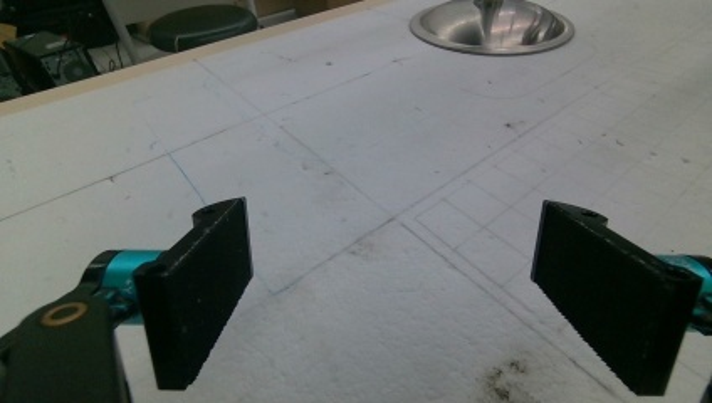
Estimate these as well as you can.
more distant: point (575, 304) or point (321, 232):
Point (321, 232)
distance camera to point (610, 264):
2.9 inches
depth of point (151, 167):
8.3 inches
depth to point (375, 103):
10.0 inches
